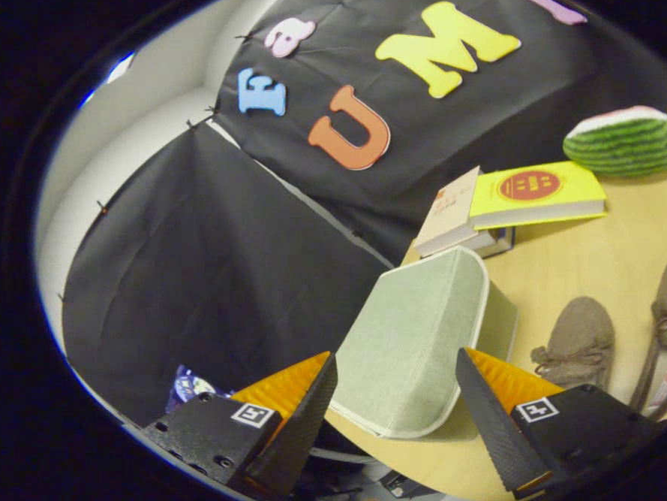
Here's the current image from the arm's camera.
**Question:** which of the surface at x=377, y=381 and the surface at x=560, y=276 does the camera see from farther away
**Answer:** The surface at x=560, y=276

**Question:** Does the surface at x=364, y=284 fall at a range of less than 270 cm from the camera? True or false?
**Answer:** True

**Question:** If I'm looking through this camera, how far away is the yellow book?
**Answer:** 32.7 cm

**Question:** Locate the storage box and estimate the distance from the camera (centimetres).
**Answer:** x=423, y=330, 22.6 cm

